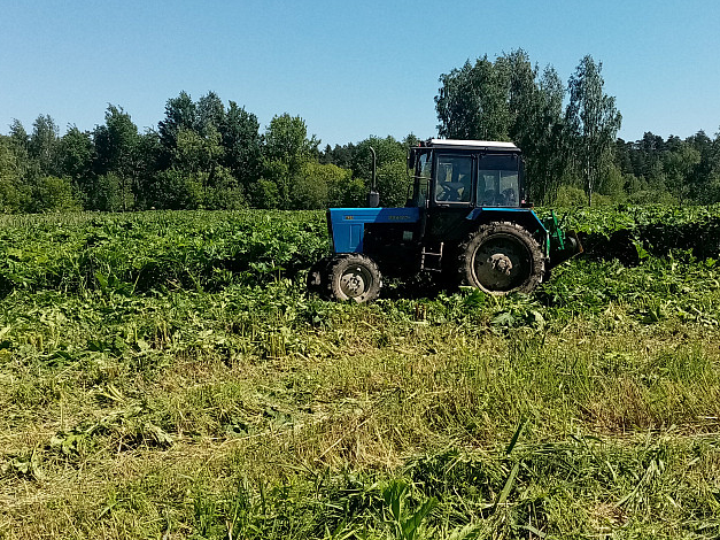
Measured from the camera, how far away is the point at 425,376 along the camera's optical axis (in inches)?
184

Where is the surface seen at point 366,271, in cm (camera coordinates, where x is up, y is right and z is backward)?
(-2, 12, -738)

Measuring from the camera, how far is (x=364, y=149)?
57.8 m

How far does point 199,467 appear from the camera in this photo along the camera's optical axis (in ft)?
11.7

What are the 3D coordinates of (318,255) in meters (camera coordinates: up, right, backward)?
(0.23, -0.59, -8.46)

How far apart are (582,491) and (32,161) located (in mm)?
76669

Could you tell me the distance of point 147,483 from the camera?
3.43 meters

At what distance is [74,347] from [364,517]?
13.0 feet

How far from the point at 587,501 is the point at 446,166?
5.22 m

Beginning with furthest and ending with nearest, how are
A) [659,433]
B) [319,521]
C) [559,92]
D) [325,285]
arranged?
[559,92]
[325,285]
[659,433]
[319,521]

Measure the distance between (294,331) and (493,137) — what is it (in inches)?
1647

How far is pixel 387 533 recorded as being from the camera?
2556 mm

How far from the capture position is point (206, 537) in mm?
2799

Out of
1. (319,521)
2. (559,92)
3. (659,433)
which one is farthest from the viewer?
(559,92)

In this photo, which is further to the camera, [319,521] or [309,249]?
[309,249]

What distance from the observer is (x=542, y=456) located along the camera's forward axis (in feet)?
10.8

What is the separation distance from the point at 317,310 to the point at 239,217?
66.8ft

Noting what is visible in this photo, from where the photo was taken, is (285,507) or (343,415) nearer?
(285,507)

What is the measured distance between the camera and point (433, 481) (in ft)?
10.4

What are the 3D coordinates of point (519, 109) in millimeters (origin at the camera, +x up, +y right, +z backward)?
(13860, 13812, -44817)

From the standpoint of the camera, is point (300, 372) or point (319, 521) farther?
point (300, 372)

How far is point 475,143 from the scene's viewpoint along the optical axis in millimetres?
7517

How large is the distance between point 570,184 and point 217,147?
33681mm
